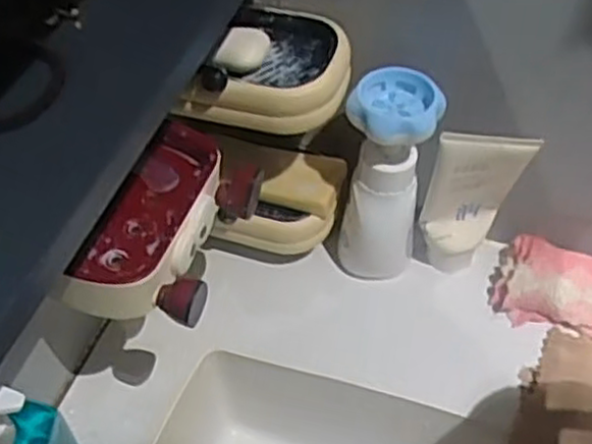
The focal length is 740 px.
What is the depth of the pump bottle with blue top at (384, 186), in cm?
62.3
